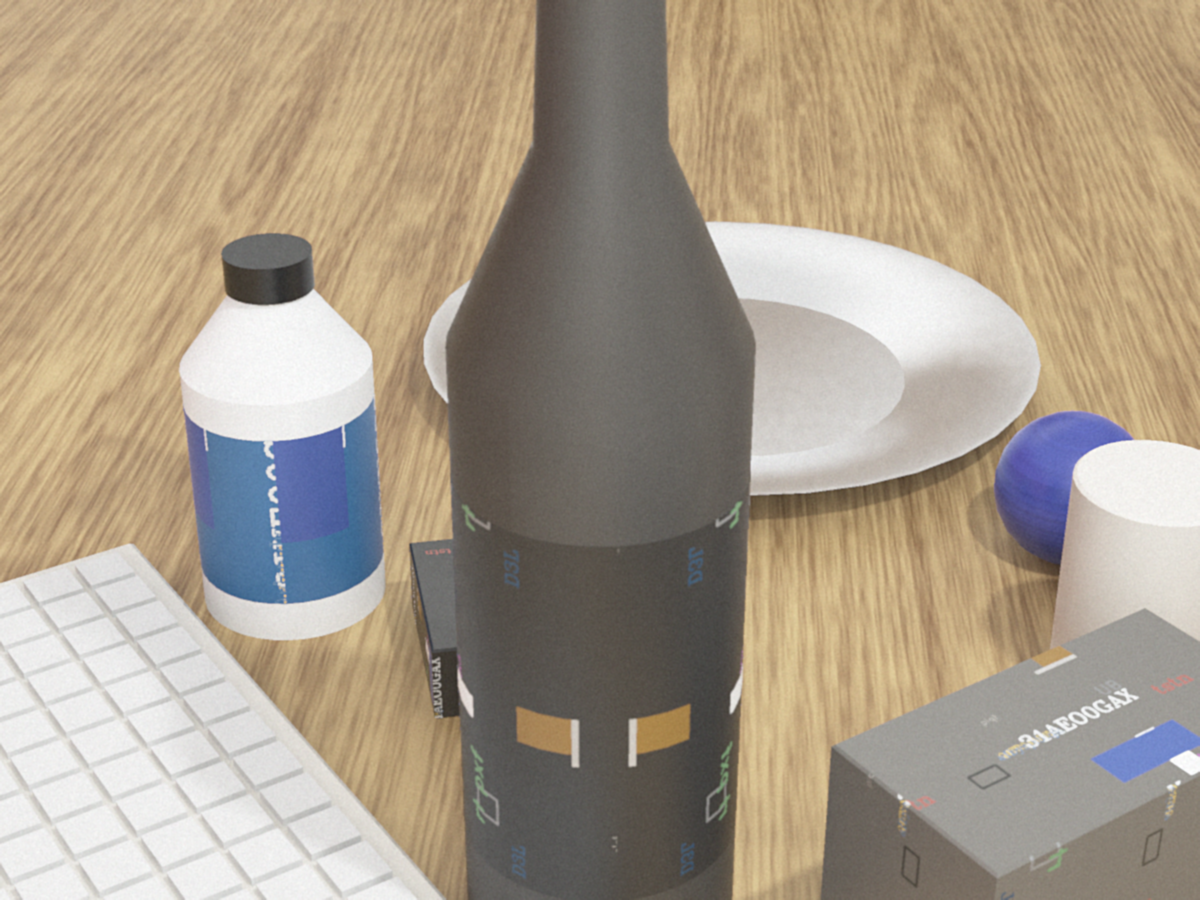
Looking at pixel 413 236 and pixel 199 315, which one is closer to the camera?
pixel 199 315

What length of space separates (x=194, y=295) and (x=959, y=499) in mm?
383

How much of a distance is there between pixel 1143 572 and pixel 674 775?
0.186 metres

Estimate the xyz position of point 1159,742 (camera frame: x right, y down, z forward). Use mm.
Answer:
(147, 77, 533)

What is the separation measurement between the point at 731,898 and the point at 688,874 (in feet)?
0.126

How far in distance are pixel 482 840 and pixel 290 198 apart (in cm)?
58.7

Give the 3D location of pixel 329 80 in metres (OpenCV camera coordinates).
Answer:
(-0.164, -0.224, 1.234)

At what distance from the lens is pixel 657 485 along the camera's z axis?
18.78 inches

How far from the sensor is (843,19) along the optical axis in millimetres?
1342

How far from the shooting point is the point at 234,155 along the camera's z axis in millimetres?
1123

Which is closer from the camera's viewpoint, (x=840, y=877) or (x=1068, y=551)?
(x=840, y=877)

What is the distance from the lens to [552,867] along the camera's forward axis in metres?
0.533

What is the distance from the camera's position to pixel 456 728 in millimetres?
667

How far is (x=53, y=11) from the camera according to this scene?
4.447 feet

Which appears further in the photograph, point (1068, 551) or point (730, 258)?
point (730, 258)

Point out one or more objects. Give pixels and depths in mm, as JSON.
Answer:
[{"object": "bottle", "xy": [283, 451], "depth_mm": 676}]

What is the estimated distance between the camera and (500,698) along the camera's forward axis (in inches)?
20.29

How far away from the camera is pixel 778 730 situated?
2.187ft
